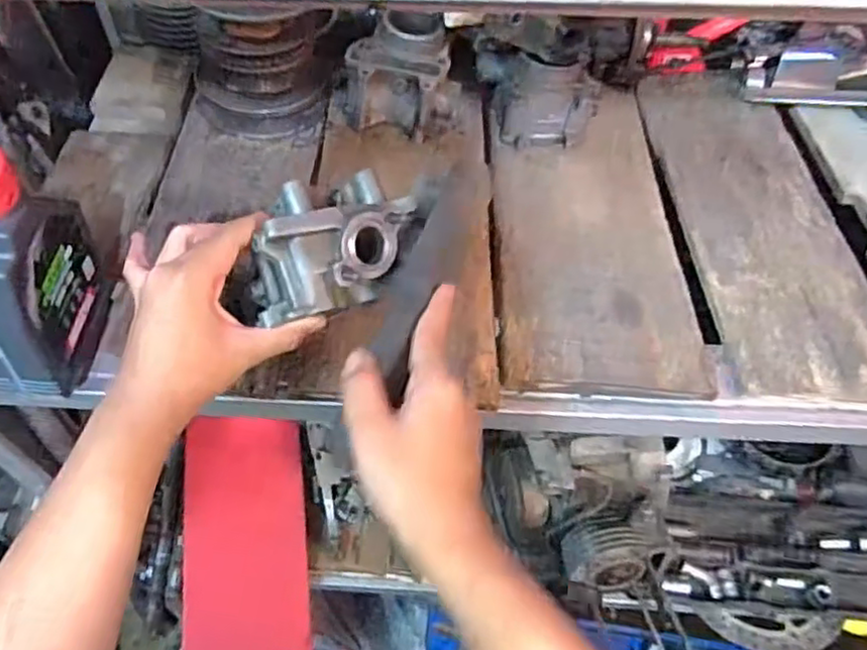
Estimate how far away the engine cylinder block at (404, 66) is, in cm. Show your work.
Opposite edges: (410, 11), (410, 138)
True size ≈ 13.7 cm
Apparent size = 138 - 11 = 127 px
Focal length ≈ 680 px
Depth = focal length · true size / apparent size = 680 · 13.7 / 127 = 73.4 cm
